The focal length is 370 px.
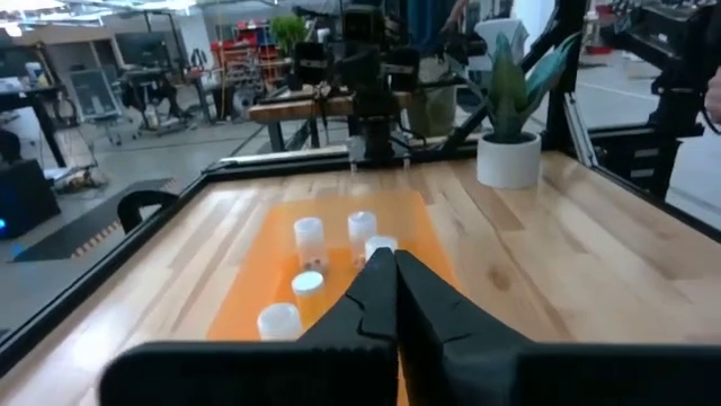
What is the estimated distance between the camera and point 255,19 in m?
4.104

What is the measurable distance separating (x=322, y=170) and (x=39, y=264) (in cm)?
246.4

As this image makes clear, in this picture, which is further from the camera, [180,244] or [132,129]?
[132,129]

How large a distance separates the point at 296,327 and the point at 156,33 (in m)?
5.140

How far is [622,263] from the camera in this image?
387mm

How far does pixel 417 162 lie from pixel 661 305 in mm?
484

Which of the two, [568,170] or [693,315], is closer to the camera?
[693,315]

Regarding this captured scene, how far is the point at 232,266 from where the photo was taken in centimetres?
46.3

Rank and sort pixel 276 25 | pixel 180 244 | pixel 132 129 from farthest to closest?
pixel 132 129, pixel 276 25, pixel 180 244

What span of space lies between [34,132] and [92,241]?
2.099 meters

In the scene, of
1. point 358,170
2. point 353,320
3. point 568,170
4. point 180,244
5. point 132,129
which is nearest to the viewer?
point 353,320

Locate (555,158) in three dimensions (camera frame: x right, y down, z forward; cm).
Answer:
(36.9, -9.1, 69.5)

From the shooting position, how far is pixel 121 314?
1.289 ft

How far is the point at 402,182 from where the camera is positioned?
669 mm

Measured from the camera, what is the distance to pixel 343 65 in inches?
19.22

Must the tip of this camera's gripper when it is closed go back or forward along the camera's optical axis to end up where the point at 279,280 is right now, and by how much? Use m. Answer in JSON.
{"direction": "forward", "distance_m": 0.312}

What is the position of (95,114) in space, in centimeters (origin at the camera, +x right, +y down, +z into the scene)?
(-315.8, -107.6, 424.8)

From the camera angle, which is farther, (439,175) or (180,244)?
(439,175)

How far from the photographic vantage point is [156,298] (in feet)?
1.364

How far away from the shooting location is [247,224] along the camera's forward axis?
0.570m

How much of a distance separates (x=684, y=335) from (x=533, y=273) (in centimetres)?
12.8

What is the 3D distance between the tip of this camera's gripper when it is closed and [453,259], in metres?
0.334

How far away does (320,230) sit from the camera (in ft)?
1.341

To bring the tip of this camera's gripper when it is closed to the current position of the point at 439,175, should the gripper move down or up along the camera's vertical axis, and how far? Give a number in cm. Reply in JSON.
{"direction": "up", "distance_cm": 7.6}

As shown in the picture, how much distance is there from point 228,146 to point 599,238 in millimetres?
3949

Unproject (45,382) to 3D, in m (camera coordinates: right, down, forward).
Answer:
(-0.277, 0.154, 0.315)

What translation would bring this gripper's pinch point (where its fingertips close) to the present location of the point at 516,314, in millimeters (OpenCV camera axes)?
(132, 81, 228)
